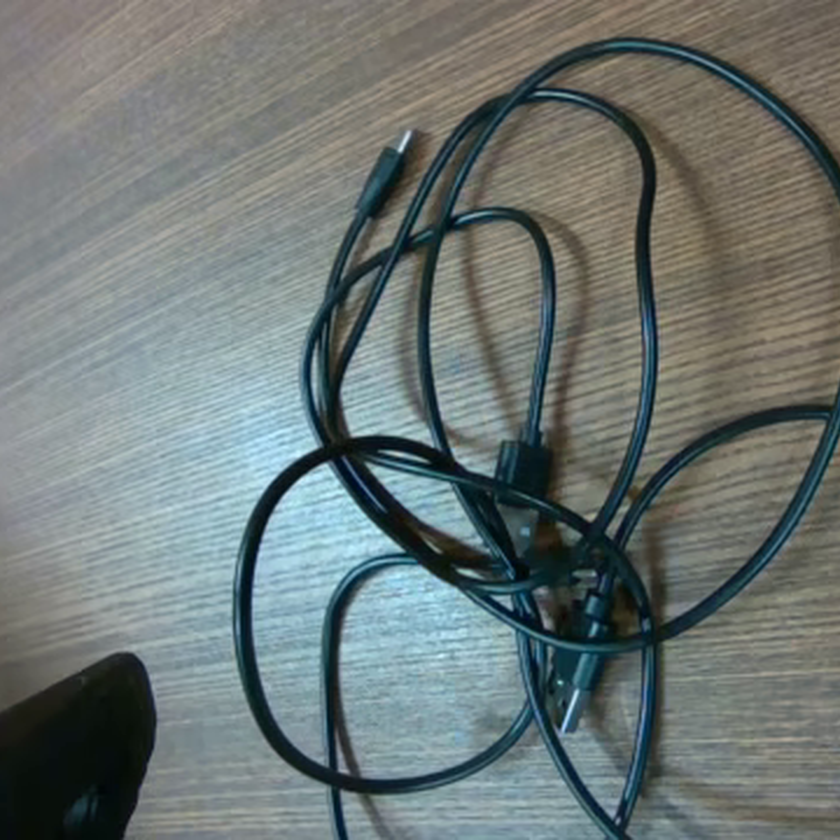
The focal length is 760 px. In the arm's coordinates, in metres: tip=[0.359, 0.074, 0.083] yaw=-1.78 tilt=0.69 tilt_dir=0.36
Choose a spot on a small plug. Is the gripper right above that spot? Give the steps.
Small plug: pixel (381, 183)
Going straight down, the gripper lands at: (679, 619)
Error right in the picture: about -0.088 m
Error up in the picture: about 0.124 m
Picture right, in the arm's axes = (cos(yaw), sin(yaw)) = (cos(-1.78), sin(-1.78)) = (-0.208, -0.978)
Picture up, in the arm's axes = (-sin(yaw), cos(yaw)) = (0.978, -0.208)
Move = error right * picture right + error up * picture up = -0.088 * (-0.208, -0.978) + 0.124 * (0.978, -0.208) = (0.140, 0.060) m
New position = tip + move = (0.359, 0.074) + (0.140, 0.060) = (0.499, 0.134) m
Length of the move = sqrt(0.140^2 + 0.060^2) = 0.152 m
Lined up (within 0.02 m)? 0.152 >= 0.02, so no
